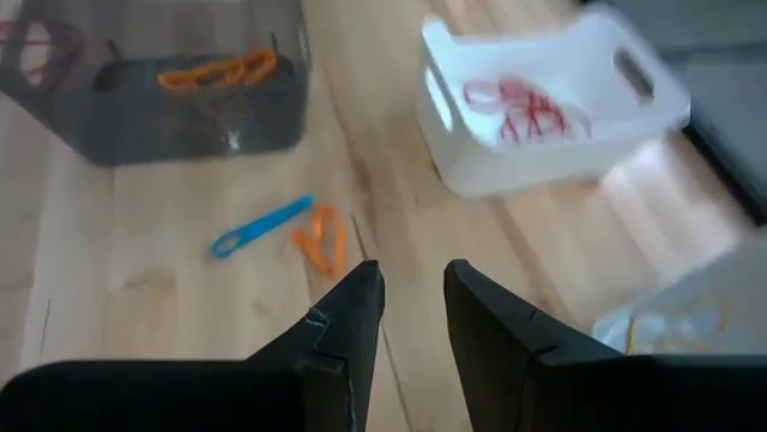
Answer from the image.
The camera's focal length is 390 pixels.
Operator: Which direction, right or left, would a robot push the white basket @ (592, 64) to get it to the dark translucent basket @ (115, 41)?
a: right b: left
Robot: b
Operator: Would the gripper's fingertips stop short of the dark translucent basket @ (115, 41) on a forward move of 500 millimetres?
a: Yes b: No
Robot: b
